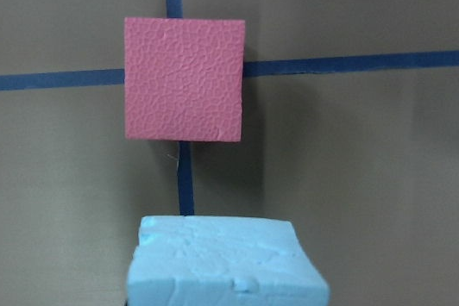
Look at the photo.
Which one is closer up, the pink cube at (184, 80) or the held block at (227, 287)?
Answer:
The held block
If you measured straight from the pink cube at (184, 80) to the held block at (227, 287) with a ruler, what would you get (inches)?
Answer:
4.3 in
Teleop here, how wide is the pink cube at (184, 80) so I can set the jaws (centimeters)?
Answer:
5.8 cm
